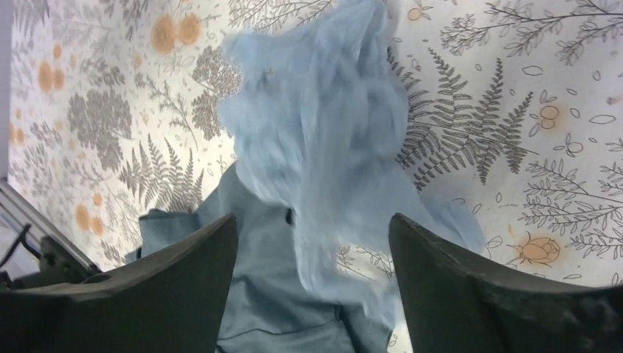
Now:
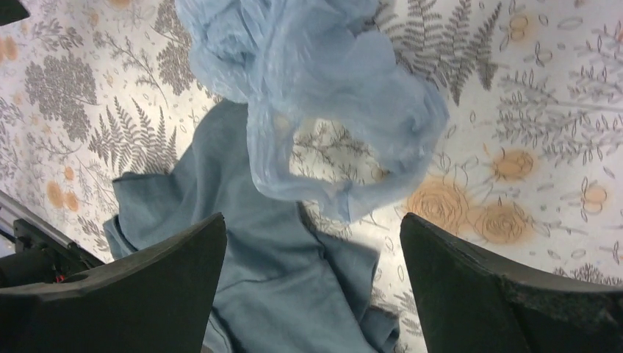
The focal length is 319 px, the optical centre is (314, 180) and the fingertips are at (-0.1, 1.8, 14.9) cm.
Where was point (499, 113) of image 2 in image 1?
[527, 197]
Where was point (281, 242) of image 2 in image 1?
[298, 295]
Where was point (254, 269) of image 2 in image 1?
[269, 320]
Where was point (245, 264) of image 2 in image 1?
[260, 314]
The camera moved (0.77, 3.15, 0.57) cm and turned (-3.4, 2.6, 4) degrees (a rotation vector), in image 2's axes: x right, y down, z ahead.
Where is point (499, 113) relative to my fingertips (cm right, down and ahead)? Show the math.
Same point in image 1: (527, 197)
Lens distortion: small
With the camera's turn undone = (527, 197) rotated by (3.4, -2.6, -4) degrees = (507, 164)
Parallax in y = 164 - 113 = 51 px
Pixels from centre = 164 - 180 = -16 px
Depth = (focal length × move down - pixels from centre × move ahead) / parallax = (319 × 3.15 - (-16) × 0.57) / 51 = (1004.85 - (-9.12)) / 51 = 1013.97 / 51 = 19.9 cm
Right of the camera = (x - centre x) × depth / focal length = (499 - 314) × 19.9 / 319 = 11.5 cm
Down from the camera = (y - centre y) × depth / focal length = (113 - 180) × 19.9 / 319 = -4.2 cm
Offset = (right, down, depth) - fingertips = (11.5, -4.2, 19.9) - (-0.1, 1.8, 14.9) = (11.6, -6.0, 5.0) cm
If I closed now, would that point be between the fingertips? no
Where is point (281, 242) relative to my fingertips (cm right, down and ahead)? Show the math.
Same point in image 1: (298, 295)
Lens distortion: small
With the camera's turn undone = (298, 295) rotated by (3.4, -2.6, -4) degrees = (291, 276)
Parallax in y = 276 - 242 = 34 px
Pixels from centre = 276 - 180 = 96 px
Depth = (focal length × move down - pixels from centre × move ahead) / parallax = (319 × 3.15 - 96 × 0.57) / 34 = (1004.85 - 54.72) / 34 = 950.13 / 34 = 27.9 cm
Right of the camera = (x - centre x) × depth / focal length = (281 - 314) × 27.9 / 319 = -2.9 cm
Down from the camera = (y - centre y) × depth / focal length = (242 - 180) × 27.9 / 319 = 5.4 cm
Offset = (right, down, depth) - fingertips = (-2.9, 5.4, 27.9) - (-0.1, 1.8, 14.9) = (-2.8, 3.6, 13.0) cm
If I closed now, would that point be between the fingertips? no
